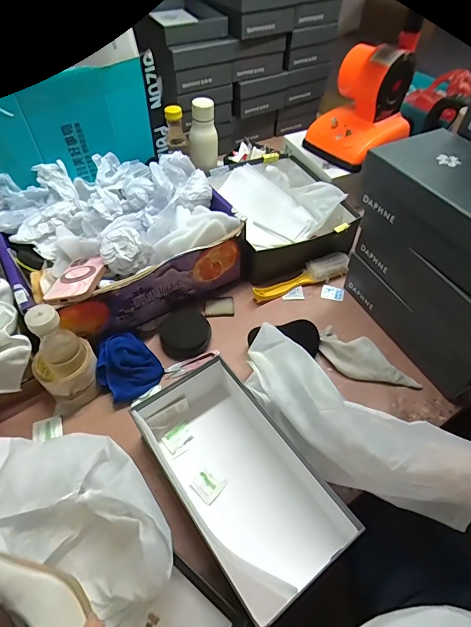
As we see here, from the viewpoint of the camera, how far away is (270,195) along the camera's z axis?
0.871 meters

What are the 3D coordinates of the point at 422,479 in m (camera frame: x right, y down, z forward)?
(0.204, 0.181, 0.404)

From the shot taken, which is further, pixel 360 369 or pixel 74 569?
pixel 360 369

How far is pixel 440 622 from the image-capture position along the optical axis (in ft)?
1.208

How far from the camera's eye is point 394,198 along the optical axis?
550 millimetres

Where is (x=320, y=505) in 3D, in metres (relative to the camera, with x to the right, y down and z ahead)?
(0.117, 0.266, 0.513)

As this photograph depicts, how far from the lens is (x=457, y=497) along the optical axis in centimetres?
39.4

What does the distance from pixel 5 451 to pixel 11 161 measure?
1.618ft

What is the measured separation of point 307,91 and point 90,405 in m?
1.026

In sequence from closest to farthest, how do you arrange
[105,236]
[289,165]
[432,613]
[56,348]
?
[432,613], [56,348], [105,236], [289,165]

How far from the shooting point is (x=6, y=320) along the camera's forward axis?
1.778 feet

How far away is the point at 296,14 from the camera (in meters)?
0.885

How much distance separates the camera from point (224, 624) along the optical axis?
438 millimetres

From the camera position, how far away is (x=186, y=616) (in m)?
0.438

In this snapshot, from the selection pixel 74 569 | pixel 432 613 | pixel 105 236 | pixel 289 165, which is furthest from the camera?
pixel 289 165

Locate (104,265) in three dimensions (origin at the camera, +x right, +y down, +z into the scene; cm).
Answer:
(-22.4, -8.2, 63.2)

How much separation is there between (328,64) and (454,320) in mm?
859

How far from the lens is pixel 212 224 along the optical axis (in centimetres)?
63.9

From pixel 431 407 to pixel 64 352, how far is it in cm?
58.4

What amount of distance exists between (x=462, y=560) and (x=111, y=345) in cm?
57.5

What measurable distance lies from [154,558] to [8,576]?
5.66 inches

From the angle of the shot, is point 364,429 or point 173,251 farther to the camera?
point 173,251

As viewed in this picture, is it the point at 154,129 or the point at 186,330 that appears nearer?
the point at 186,330
